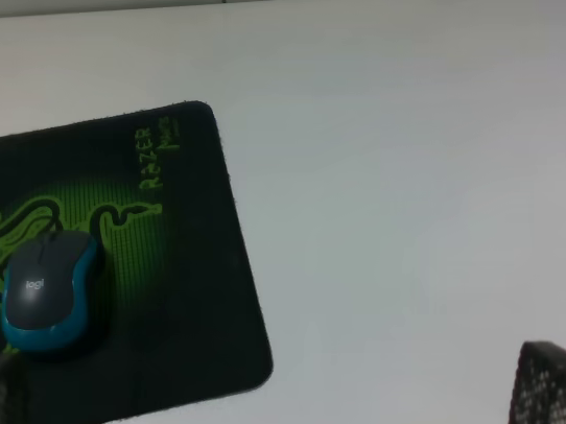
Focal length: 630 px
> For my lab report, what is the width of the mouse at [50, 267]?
5.3 cm
